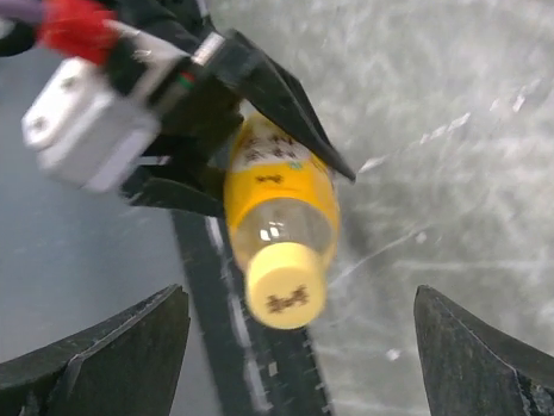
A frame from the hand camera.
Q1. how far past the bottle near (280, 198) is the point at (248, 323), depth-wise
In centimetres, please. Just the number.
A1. 26.6

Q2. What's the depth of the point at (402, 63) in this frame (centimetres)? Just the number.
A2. 45.5

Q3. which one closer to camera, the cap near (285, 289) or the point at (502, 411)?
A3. point at (502, 411)

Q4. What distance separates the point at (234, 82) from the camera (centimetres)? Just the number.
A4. 22.1

